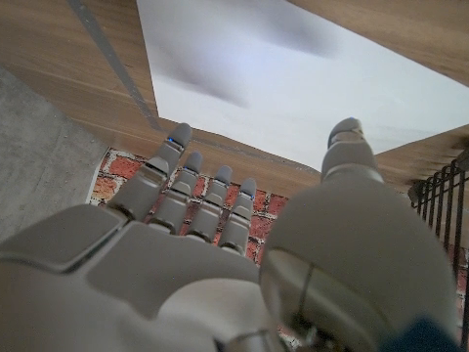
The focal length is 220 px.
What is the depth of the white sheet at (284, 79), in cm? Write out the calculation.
Actual size ≈ 27.8 cm
Opposite edges: (143, 32), (442, 132)
Size in pixels = √((442 − 143)² + (132 − 32)²) = 315 px
Distance = focal length × actual size / size in pixels = 220 × 27.8 / 315 = 19.4 cm
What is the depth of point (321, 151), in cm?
29.7
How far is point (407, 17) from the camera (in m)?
0.12
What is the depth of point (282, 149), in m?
0.32
